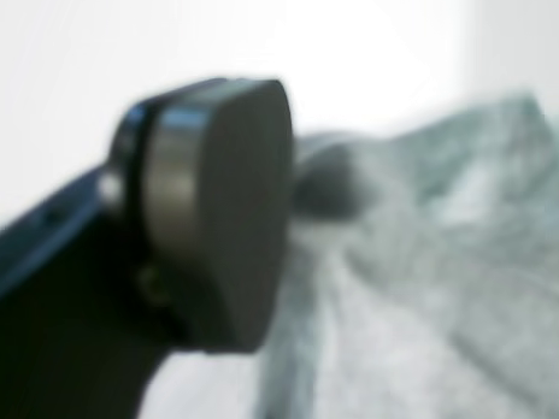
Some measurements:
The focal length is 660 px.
Measured from the camera, the closer of the spot at (86, 22) and the spot at (335, 49) is the spot at (335, 49).
The camera is separated from the spot at (292, 21) by 34 cm.
The distance from the camera to the spot at (340, 48) is 32 cm.
The distance from the camera to the spot at (136, 53) is 36 cm.
The spot at (380, 41) has a depth from the camera of 32 cm.
